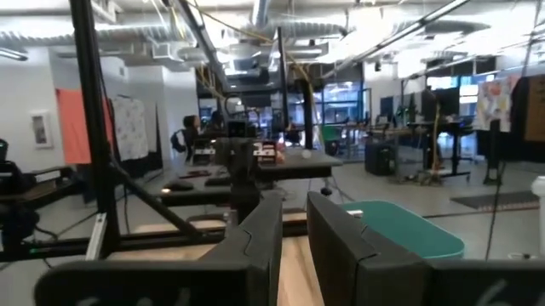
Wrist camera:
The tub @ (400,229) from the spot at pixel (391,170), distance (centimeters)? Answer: 417.5 centimeters
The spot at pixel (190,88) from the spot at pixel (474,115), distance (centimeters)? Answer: 471.1 centimeters
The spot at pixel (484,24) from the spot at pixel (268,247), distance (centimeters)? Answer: 539.4 centimeters
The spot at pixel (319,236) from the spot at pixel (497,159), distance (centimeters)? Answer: 486.7 centimeters
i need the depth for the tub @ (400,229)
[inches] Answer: 23.4 inches
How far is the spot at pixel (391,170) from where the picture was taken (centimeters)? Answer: 442.8 centimeters
